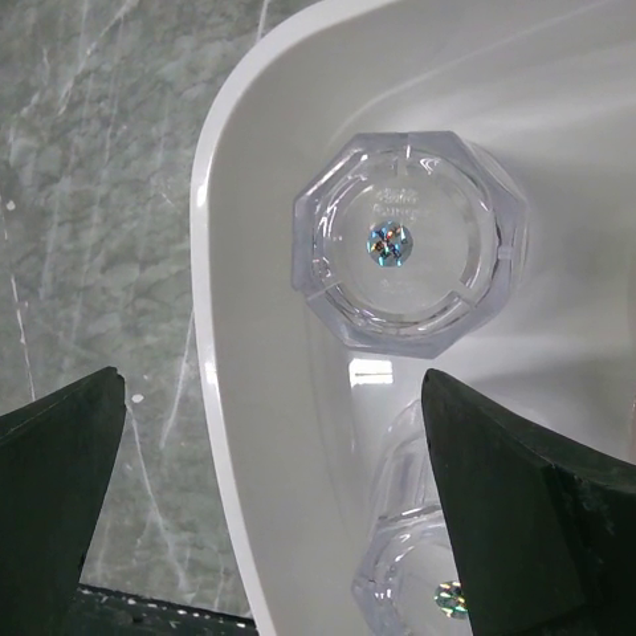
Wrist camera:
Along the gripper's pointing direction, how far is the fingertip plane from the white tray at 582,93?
4.3 in
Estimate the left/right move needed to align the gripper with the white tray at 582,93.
Right 4.5 in
